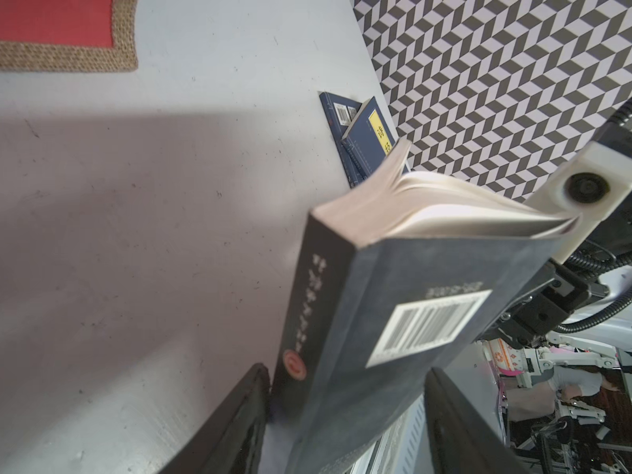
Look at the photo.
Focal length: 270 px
Q1. Determine whether the dark book at 401,295 or the canvas bag at 31,57 is closer to the camera.
A1. The dark book is in front.

Q2. Estimate the distance from the camera to the spot at 231,401.
A2. I'd estimate 7.3 cm.

Q3. Say the depth of the spot at 343,27.
A3. I'd estimate 61.9 cm.

Q4. hey which is further back, the spot at 13,121 or the spot at 245,271
A4. The spot at 245,271 lies farther out.

Q5. Guess how far the spot at 163,72 is from the lens.
A5. Roughly 22.7 cm.

Q6. Find the distance between the spot at 337,409 and the camera.
A6. It's 9.1 cm away.

Q7. If you stretched a string from the canvas bag at 31,57 straight to the dark book at 401,295, how long would it be?
A7. Around 22.6 cm.

Q8. Report the depth value at the spot at 405,274.
A8. Close to 6.2 cm.

